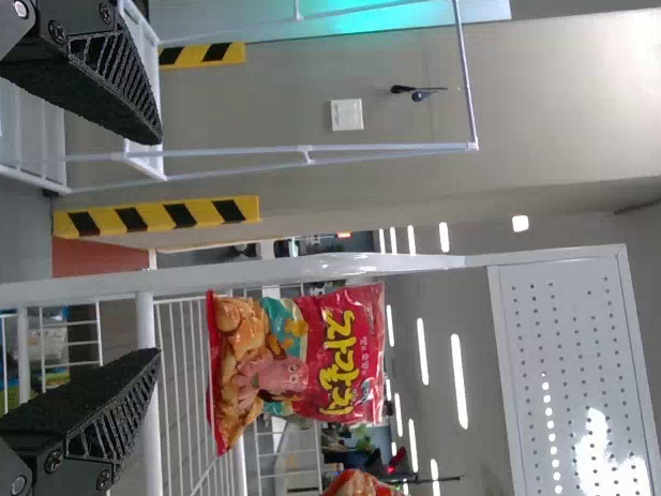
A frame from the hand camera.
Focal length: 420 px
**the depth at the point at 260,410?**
Approx. 47 centimeters.

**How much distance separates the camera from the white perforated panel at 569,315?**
Approx. 55 centimeters.

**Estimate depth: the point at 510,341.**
Approx. 55 centimeters.

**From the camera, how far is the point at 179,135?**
Approx. 160 centimeters.

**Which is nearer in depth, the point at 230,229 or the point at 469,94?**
The point at 469,94.

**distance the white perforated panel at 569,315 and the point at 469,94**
Approx. 102 centimeters.

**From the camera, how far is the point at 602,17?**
Approx. 165 centimeters.

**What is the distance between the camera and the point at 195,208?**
Approx. 157 centimeters.

